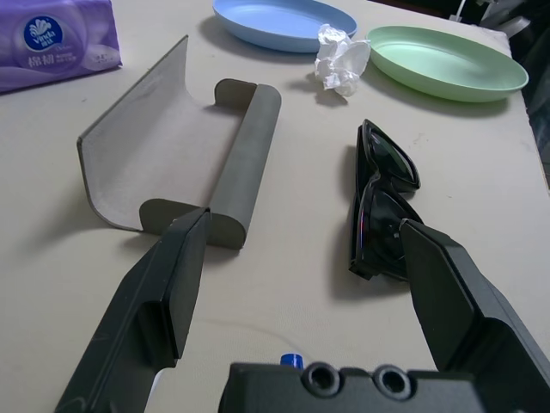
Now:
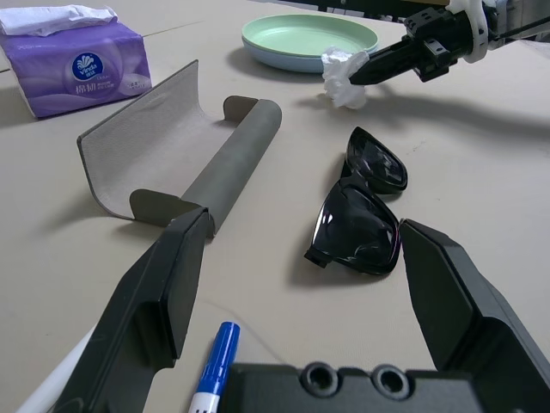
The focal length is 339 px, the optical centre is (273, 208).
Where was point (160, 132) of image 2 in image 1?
[152, 121]
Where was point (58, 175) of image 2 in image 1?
[26, 175]
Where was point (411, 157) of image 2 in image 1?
[414, 151]
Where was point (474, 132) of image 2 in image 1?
[463, 124]
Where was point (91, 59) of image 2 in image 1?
[48, 25]
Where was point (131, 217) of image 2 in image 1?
[139, 228]
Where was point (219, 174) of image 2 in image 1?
[240, 177]
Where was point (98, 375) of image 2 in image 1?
on the gripper
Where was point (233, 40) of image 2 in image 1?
[199, 7]
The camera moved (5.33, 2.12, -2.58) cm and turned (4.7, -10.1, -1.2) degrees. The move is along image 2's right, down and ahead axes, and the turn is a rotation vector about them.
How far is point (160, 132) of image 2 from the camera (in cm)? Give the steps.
Same point in image 1: (152, 121)
Lens distortion: small
With the camera's turn undone = (152, 121) rotated by (-4.7, 10.1, 1.2) degrees = (219, 152)
Disparity in x = 219 − 160 = 59 px
Pixels from centre = 219 − 273 = -54 px
Depth = (focal length × move right − pixels from centre × move ahead) ÷ disparity = (339 × 5.33 − (-54) × (-2.58)) ÷ 59 = (1806.87 − 139.32) ÷ 59 = 1667.55 ÷ 59 = 28.3 cm
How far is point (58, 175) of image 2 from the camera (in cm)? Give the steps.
Same point in image 1: (26, 175)
Lens distortion: small
With the camera's turn undone = (26, 175) rotated by (-4.7, 10.1, 1.2) degrees = (109, 201)
Disparity in x = 109 − 58 = 51 px
Pixels from centre = 109 − 273 = -164 px
Depth = (focal length × move right − pixels from centre × move ahead) ÷ disparity = (339 × 5.33 − (-164) × (-2.58)) ÷ 51 = (1806.87 − 423.12) ÷ 51 = 1383.75 ÷ 51 = 27.1 cm
